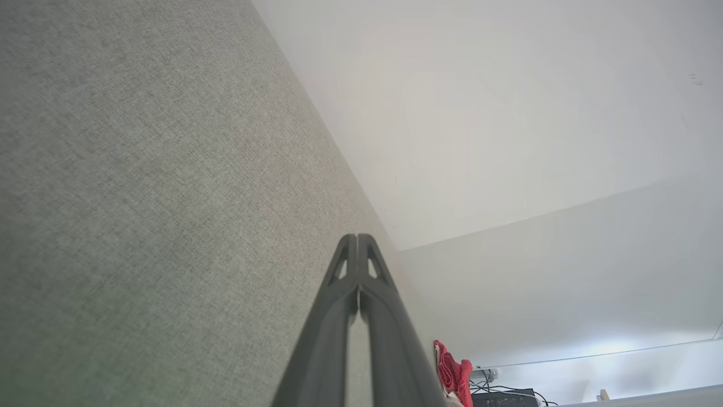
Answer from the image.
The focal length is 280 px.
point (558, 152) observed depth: 21.7 inches
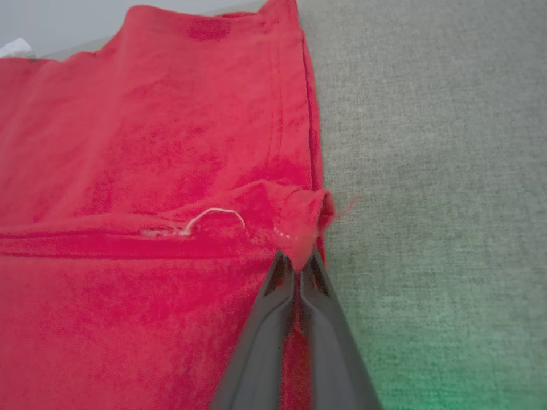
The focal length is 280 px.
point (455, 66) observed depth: 5.1 inches
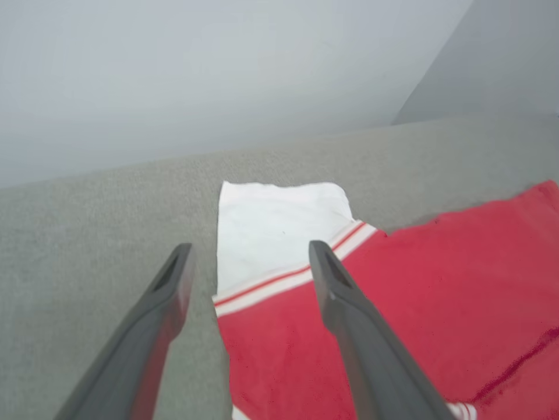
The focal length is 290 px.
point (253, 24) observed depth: 13.9 inches
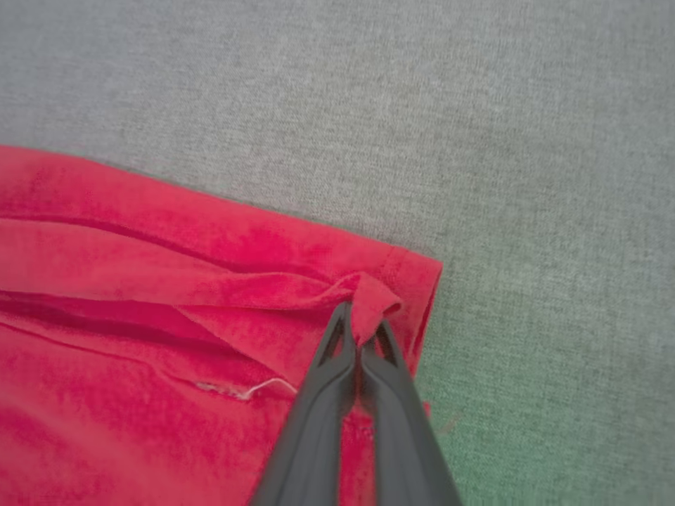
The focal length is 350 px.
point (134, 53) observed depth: 6.9 inches
